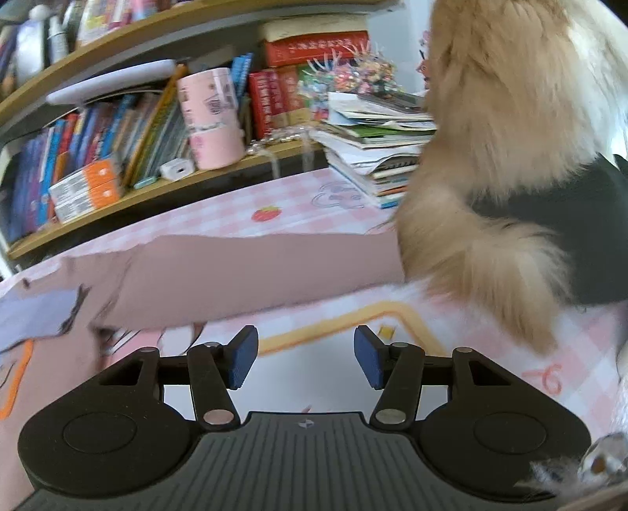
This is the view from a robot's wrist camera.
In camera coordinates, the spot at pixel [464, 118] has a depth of 0.210 metres.
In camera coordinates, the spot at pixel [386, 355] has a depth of 0.091 metres.
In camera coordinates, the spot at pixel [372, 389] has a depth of 0.163 metres.
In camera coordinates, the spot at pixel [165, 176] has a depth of 0.451 metres.
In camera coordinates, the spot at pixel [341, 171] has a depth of 0.428 metres.
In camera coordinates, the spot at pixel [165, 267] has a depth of 0.307 metres.
